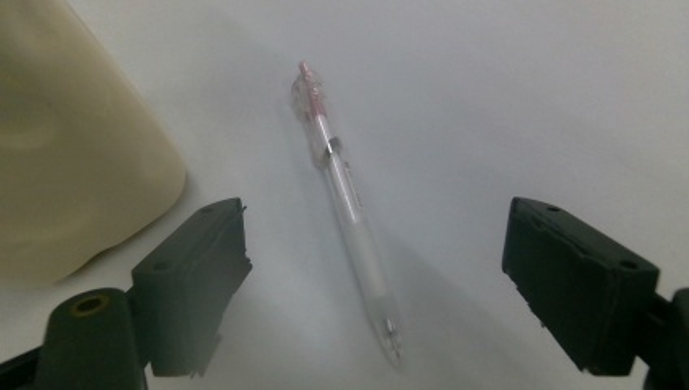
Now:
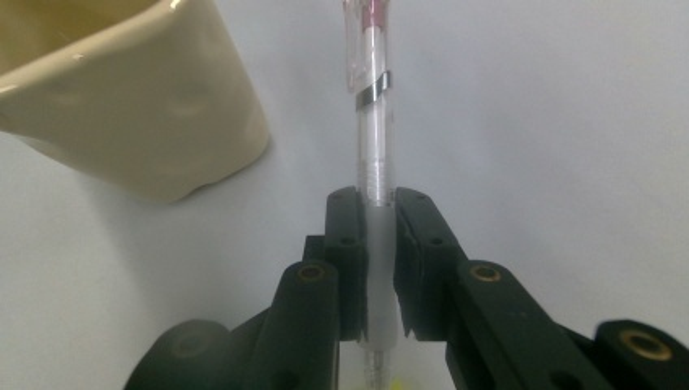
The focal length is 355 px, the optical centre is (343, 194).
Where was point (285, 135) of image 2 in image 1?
[207, 172]
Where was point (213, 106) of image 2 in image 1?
[71, 130]
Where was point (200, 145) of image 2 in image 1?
[72, 192]
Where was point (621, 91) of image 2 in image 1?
[575, 68]
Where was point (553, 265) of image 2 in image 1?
hidden
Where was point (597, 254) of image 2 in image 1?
hidden
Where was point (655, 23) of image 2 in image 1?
[586, 1]
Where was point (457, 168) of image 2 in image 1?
[420, 176]
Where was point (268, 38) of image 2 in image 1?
[179, 68]
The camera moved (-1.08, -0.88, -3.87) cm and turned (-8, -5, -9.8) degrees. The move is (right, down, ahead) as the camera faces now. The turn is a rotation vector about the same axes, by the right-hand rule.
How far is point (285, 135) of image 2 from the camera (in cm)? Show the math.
Match in image 1: (207, 172)
Lens distortion: small
Corrected for the turn = (207, 172) rotated by (8, 5, 9.8) degrees = (249, 103)
Disparity in x = 249 − 285 = -36 px
Pixels from centre = 249 − 343 = -94 px
Depth = (focal length × move right − pixels from centre × move ahead) ÷ disparity = (355 × (-1.08) − (-94) × (-3.87)) ÷ (-36) = (-383.4 − 363.78) ÷ (-36) = -747.18 ÷ (-36) = 20.8 cm
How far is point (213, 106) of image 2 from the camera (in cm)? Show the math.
Match in image 1: (71, 130)
Lens distortion: small
Corrected for the turn = (71, 130) rotated by (8, 5, 9.8) degrees = (125, 40)
Disparity in x = 125 − 213 = -88 px
Pixels from centre = 125 − 343 = -218 px
Depth = (focal length × move right − pixels from centre × move ahead) ÷ disparity = (355 × (-1.08) − (-218) × (-3.87)) ÷ (-88) = (-383.4 − 843.66) ÷ (-88) = -1227.06 ÷ (-88) = 13.9 cm
